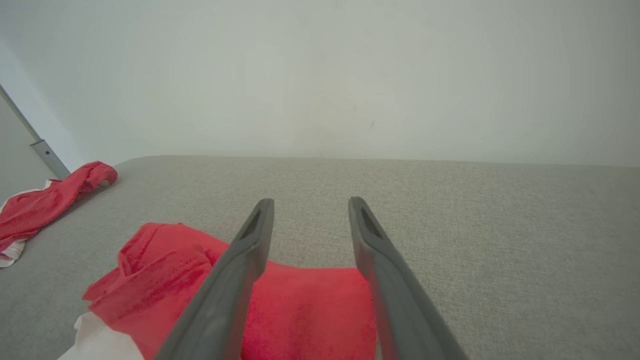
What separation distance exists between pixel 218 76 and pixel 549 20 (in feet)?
1.952

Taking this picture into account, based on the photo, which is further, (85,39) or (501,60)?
(85,39)

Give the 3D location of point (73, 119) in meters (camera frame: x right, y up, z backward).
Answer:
(-0.864, 0.271, -0.801)

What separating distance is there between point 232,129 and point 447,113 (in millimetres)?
484

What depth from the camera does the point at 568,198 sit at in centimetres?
23.4

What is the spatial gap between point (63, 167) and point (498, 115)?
1376 mm

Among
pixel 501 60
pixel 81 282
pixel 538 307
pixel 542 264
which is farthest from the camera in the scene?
pixel 501 60

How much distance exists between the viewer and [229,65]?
51.4 cm

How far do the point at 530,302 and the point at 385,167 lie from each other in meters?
0.225

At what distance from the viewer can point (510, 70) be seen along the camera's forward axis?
367mm

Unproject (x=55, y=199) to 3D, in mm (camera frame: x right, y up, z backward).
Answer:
(-428, -4, -368)

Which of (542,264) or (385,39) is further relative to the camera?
(385,39)

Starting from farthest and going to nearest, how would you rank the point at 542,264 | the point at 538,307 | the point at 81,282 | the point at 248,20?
the point at 248,20
the point at 81,282
the point at 542,264
the point at 538,307

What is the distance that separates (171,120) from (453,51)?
68.0cm

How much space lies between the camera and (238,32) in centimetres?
47.0

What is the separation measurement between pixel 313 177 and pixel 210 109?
1.350 ft

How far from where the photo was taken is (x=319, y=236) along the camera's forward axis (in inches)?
9.39

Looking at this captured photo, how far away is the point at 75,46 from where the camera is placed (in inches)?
24.43

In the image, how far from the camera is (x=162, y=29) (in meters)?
0.517

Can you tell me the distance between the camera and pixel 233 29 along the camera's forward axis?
1.541ft

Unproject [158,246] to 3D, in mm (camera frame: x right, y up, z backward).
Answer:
(-141, -42, -207)

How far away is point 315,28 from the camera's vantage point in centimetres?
42.4

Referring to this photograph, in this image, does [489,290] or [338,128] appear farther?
[338,128]
